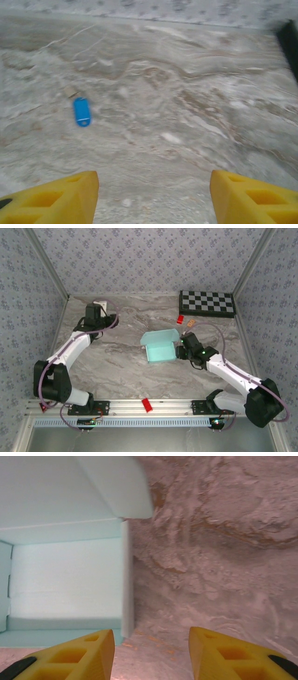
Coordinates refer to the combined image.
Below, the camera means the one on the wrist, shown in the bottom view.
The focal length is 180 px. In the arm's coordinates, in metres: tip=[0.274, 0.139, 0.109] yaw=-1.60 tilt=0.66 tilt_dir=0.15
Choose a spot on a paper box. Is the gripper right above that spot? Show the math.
Paper box: at (66, 577)
Going straight down, the gripper lands at: (163, 621)
Gap right in the picture ≈ -0.107 m
Gap up in the picture ≈ 0.048 m
Picture right, in the arm's axes = (cos(yaw), sin(yaw)) = (cos(-1.60), sin(-1.60)) = (-0.029, -1.000)
Picture up, in the arm's axes = (-sin(yaw), cos(yaw)) = (1.000, -0.029)
Move = gap right × picture right + gap up × picture up = -0.107 × (-0.029, -1.000) + 0.048 × (1.000, -0.029) = (0.051, 0.106) m
Target = tip + move = (0.274, 0.139) + (0.051, 0.106) = (0.325, 0.245) m
Length of the move = √(0.051² + 0.106²) = 0.118 m
Lined up (within 0.02 m)? 0.118 ≥ 0.02, so no
